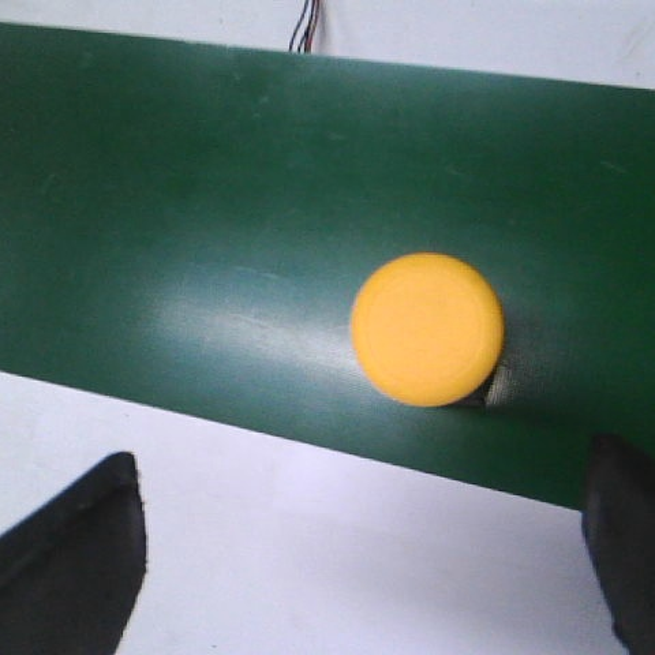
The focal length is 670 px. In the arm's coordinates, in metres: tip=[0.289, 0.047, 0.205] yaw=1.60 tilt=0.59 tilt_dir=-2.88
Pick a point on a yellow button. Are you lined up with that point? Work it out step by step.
Yellow button: pixel (429, 326)
Spot straight below the gripper: (423, 476)
Gap right in the image ≈ 0.009 m
Gap up in the image ≈ 0.035 m
Image right, in the arm's axes = (cos(yaw), sin(yaw)) = (cos(1.60), sin(1.60)) = (-0.029, 1.000)
Image up, in the arm's axes = (-sin(yaw), cos(yaw)) = (-1.000, -0.029)
Move = gap right × image right + gap up × image up = 0.009 × (-0.029, 1.000) + 0.035 × (-1.000, -0.029) = (-0.035, 0.008) m
Goal = tip + move = (0.289, 0.047) + (-0.035, 0.008) = (0.254, 0.055) m
Distance to move = √((-0.035)² + 0.008²) = 0.036 m
Lined up (within 0.02 m)? 0.036 ≥ 0.02, so no
